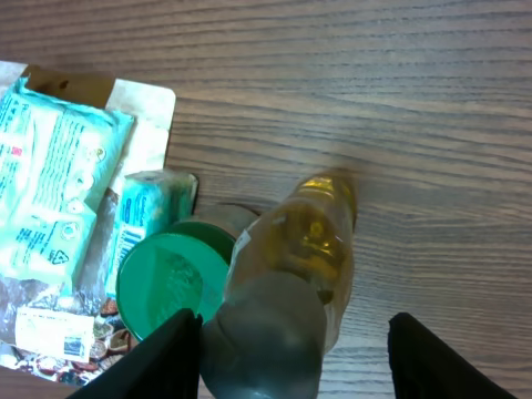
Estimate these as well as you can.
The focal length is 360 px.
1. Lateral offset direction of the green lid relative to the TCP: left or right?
left
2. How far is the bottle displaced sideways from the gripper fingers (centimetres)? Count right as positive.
-0.7
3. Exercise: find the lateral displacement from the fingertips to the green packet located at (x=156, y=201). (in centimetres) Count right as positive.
-8.4
